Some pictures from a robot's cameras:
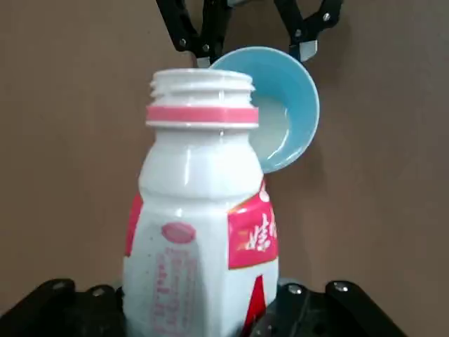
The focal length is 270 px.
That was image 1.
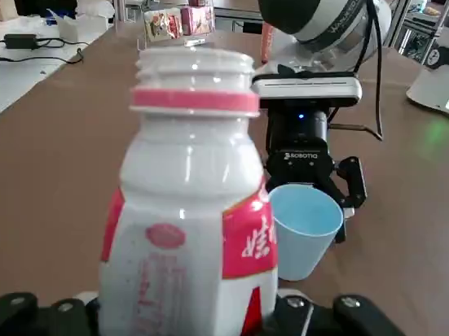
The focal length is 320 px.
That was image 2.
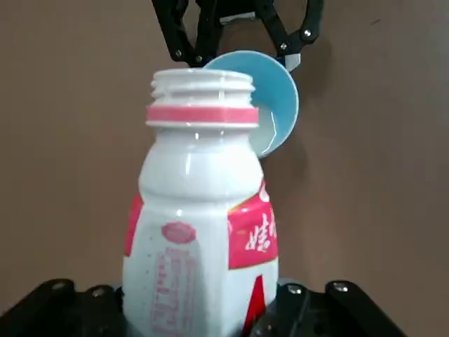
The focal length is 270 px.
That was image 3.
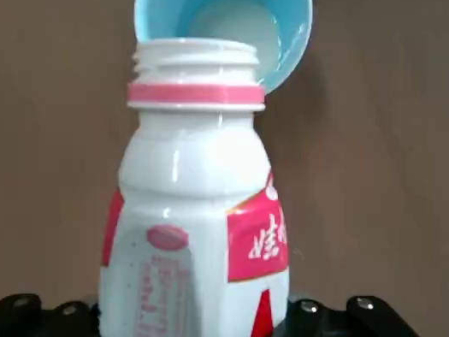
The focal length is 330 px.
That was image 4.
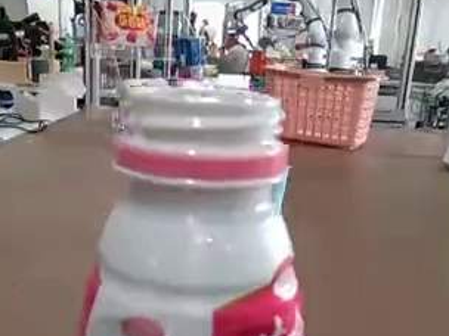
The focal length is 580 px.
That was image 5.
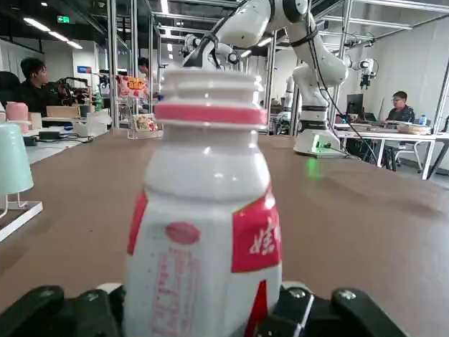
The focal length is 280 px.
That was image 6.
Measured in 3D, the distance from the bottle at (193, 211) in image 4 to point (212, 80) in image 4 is 0.034 m.
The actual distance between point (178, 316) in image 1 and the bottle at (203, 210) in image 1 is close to 0.035 m.
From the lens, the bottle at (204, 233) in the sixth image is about 0.083 m away.
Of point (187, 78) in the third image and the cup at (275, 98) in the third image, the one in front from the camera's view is point (187, 78) in the third image.
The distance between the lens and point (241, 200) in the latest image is 0.088 m.
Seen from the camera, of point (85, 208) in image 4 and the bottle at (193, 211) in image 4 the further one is point (85, 208) in image 4.
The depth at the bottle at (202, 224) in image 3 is 0.082 m.
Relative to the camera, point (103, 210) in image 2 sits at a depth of 0.401 m.
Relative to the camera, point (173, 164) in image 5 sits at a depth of 0.119 m.
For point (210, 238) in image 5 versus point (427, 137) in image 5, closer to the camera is point (210, 238) in image 5.
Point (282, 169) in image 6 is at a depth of 0.902 m.
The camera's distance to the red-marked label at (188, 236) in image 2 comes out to 0.083 m.
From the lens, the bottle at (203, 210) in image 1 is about 0.082 m away.
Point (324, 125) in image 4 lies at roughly 0.220 m from the camera.
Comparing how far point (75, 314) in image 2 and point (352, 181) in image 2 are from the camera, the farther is point (352, 181) in image 2.
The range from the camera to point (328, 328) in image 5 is 0.446 m.
